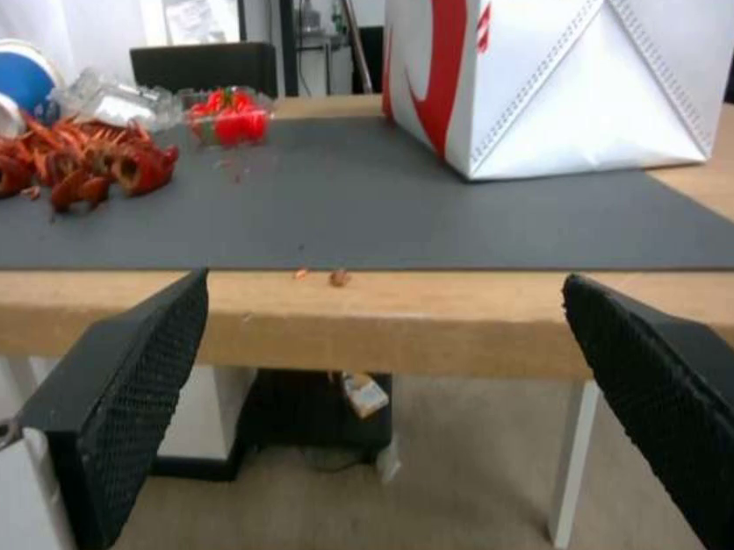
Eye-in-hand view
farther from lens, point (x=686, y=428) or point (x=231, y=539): Point (x=231, y=539).
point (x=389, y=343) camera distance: 7.0 inches.
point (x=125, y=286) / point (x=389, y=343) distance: 5.2 inches.
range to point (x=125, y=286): 8.0 inches.
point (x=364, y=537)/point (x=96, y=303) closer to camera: Point (x=96, y=303).
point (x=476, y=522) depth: 42.3 inches.
